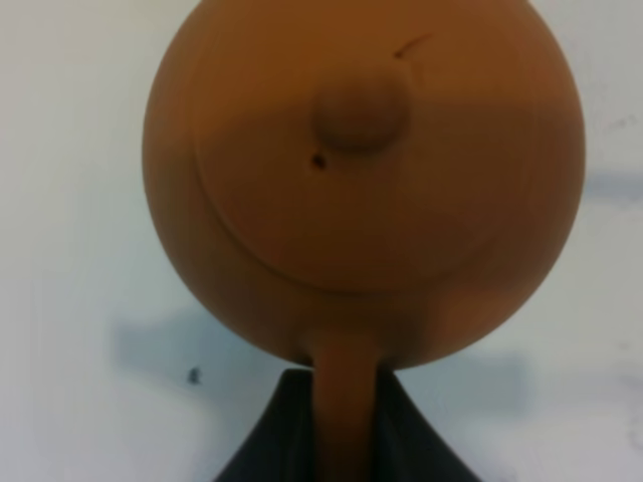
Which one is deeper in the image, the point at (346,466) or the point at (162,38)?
point at (162,38)
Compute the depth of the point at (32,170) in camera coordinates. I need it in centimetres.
33.1
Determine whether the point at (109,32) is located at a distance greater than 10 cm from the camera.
yes
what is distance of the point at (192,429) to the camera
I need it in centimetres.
29.3
